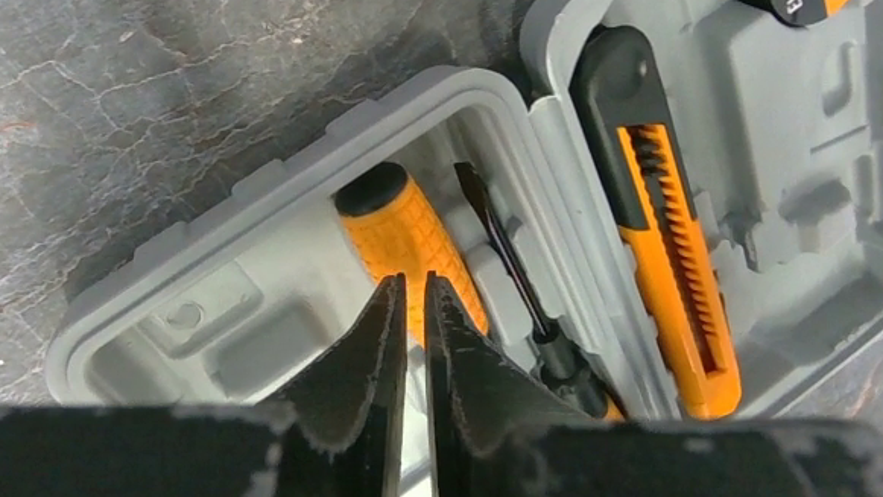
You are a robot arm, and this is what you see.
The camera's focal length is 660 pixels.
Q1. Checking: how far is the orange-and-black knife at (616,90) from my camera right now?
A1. 165mm.

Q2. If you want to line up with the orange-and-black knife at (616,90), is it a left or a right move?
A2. Right.

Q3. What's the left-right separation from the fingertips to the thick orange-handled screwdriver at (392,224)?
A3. 5mm to the left.

